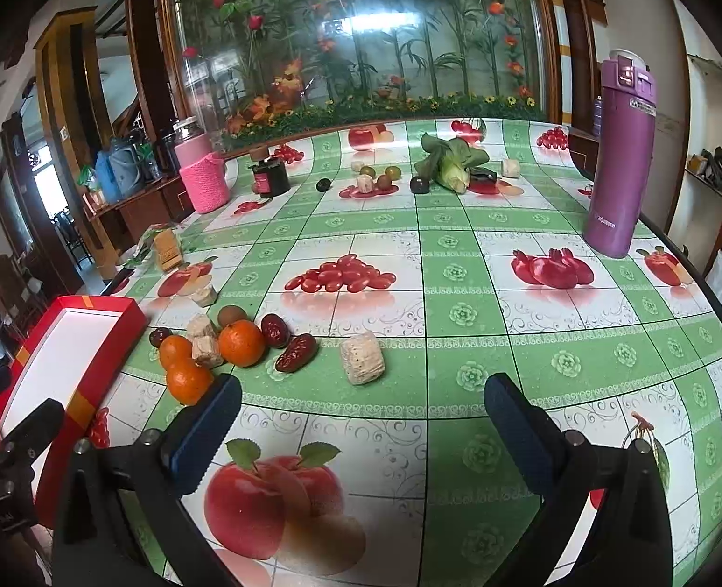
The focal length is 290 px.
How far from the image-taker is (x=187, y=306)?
0.831ft

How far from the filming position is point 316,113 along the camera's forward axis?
1129 millimetres

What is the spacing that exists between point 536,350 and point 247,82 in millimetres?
1479

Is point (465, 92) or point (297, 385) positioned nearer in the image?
point (297, 385)

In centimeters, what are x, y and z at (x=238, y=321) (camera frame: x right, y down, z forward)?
(-8.4, 1.9, 18.4)

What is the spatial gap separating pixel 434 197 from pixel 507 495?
1.129 ft

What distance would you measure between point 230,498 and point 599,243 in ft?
1.235

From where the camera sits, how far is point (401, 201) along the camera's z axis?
0.357m

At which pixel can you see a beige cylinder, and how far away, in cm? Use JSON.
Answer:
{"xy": [362, 358], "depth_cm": 15.4}

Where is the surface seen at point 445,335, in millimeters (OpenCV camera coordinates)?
(56, 28, 186)

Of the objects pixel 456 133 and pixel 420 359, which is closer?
pixel 420 359

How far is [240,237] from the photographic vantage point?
35.1cm

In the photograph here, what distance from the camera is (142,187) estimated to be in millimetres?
1166

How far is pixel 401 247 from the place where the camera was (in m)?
0.270

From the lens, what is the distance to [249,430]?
0.482 feet

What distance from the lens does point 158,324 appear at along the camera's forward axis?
0.783 ft

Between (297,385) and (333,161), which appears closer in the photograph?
(297,385)

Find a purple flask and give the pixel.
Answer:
(620, 159)

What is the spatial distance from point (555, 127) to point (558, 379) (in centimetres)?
53.7
